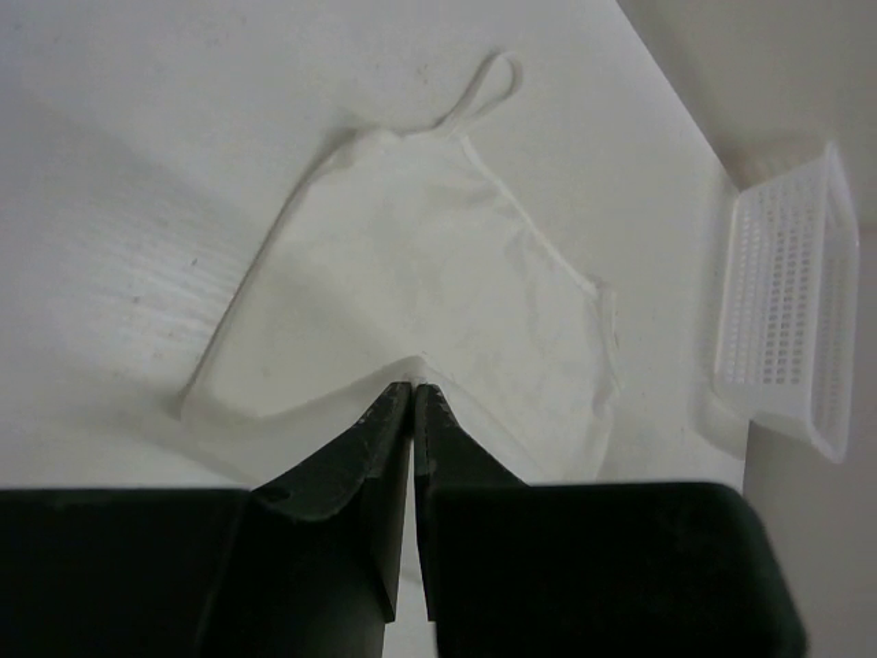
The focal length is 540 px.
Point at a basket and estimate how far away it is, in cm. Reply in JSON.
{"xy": [784, 359], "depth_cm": 57.2}
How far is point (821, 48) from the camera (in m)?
0.506
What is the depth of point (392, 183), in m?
0.302
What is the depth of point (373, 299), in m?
0.294
